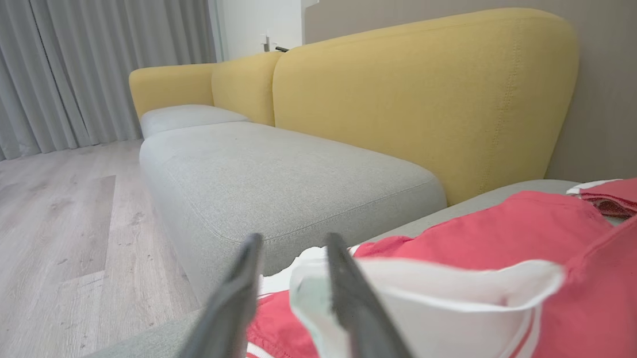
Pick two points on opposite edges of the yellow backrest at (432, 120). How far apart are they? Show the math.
Actual span ≈ 43.7 cm
Endpoints: (415, 23), (444, 186)
Apparent span = sqrt((444 - 415)^2 + (186 - 23)^2) = 166 px
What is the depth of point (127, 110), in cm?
289.9
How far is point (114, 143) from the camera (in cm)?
289.3
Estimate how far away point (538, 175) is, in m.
0.694
